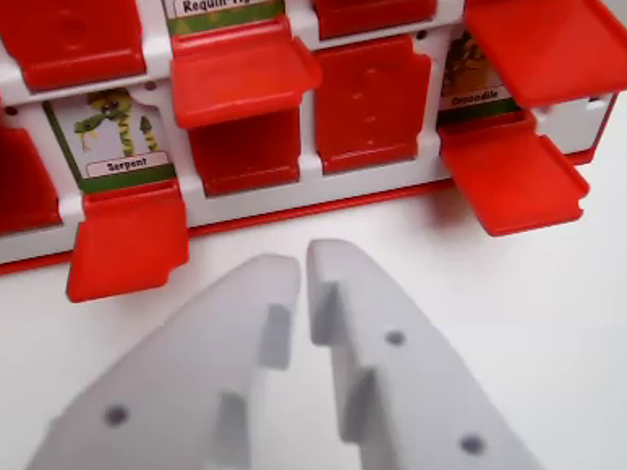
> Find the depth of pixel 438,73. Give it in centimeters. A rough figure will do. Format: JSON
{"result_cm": 14}
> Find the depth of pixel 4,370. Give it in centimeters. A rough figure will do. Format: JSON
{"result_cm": 15}
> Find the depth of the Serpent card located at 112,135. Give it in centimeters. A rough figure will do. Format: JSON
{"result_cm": 13}
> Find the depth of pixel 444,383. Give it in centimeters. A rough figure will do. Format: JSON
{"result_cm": 7}
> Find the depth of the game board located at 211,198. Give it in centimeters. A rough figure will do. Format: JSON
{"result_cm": 15}
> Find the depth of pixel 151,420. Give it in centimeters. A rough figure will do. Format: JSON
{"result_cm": 6}
